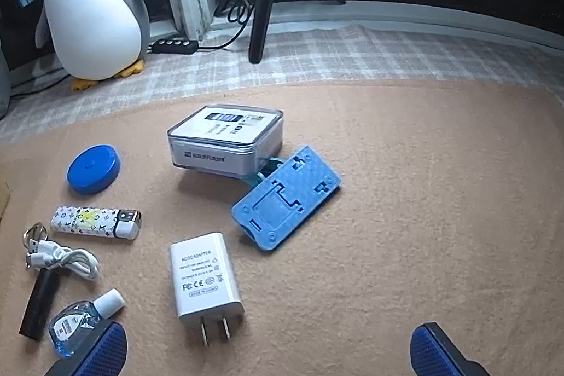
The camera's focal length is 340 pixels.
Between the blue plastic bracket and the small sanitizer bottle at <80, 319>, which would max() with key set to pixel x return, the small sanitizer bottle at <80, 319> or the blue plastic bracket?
the blue plastic bracket
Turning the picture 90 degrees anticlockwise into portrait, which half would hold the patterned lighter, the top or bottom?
bottom
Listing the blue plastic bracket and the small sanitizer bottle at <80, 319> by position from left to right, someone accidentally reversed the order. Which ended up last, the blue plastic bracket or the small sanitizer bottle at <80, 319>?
the small sanitizer bottle
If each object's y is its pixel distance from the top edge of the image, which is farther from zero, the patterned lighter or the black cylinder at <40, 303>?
the black cylinder
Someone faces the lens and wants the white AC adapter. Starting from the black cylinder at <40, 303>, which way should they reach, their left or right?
left
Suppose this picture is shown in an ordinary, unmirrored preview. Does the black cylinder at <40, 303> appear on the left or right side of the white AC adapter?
left
